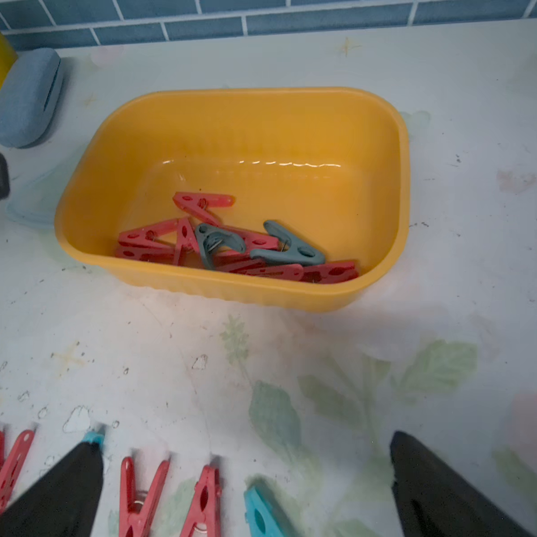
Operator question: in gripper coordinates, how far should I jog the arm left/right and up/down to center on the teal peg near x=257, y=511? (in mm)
Right: 11 millimeters and down: 108 millimeters
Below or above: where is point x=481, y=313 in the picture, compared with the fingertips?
Above
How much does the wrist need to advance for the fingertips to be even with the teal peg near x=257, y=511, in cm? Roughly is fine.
4 centimeters
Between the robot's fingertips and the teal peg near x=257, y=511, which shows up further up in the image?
The robot's fingertips
